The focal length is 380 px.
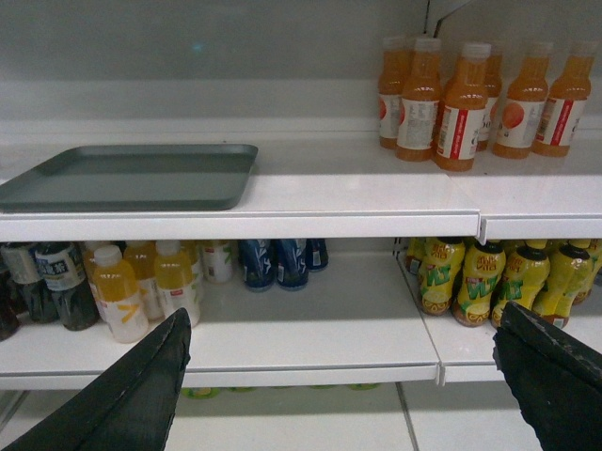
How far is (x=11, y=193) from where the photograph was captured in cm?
54.3

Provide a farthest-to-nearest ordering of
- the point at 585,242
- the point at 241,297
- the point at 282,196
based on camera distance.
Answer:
the point at 241,297, the point at 585,242, the point at 282,196

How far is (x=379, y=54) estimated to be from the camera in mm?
731

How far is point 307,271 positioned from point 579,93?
0.605 metres

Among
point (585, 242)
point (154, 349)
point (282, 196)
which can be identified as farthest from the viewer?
point (585, 242)

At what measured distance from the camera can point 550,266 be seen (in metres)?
0.654

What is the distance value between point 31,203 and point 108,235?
113mm

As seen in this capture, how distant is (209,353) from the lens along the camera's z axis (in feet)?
2.211

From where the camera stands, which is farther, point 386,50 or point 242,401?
point 242,401

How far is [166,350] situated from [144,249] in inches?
25.59

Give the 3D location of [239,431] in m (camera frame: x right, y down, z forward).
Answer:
(-0.152, 0.440, 0.820)

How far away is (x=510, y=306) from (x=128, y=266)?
661 millimetres

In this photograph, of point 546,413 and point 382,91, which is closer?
point 546,413

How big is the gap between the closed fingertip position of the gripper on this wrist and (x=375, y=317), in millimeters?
687

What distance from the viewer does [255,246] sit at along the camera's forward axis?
2.525 ft

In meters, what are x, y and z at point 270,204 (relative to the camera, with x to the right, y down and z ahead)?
(-0.053, -0.039, 0.525)

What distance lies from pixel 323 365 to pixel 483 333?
0.321 metres

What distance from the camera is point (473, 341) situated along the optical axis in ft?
2.308

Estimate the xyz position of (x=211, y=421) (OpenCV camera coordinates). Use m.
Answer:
(-0.219, 0.427, 0.839)

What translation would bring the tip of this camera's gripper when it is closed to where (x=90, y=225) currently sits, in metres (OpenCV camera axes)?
(-0.295, -0.031, 0.389)

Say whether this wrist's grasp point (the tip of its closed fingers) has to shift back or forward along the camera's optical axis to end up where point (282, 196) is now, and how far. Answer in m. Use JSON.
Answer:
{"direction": "forward", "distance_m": 0.448}

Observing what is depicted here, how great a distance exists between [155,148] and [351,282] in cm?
49.6

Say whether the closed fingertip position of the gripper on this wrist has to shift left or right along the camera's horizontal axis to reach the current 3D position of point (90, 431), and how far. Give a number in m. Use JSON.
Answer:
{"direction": "left", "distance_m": 0.044}

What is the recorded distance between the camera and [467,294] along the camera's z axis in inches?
27.77

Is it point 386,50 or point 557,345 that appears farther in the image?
point 386,50

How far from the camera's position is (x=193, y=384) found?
0.646 metres

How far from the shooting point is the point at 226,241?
2.624ft
